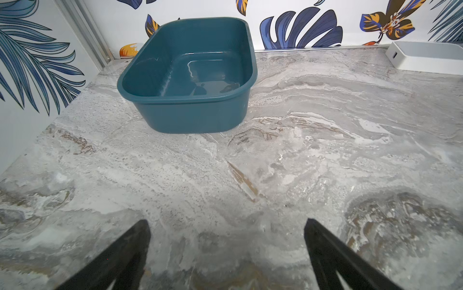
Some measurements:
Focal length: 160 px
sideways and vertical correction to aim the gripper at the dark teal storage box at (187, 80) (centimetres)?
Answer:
Left: 7.7 cm / up: 4.0 cm.
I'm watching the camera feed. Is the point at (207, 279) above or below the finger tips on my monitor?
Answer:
Below.
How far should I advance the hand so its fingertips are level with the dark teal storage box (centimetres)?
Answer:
25.6 cm.
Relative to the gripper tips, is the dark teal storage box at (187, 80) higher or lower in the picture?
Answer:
Higher.
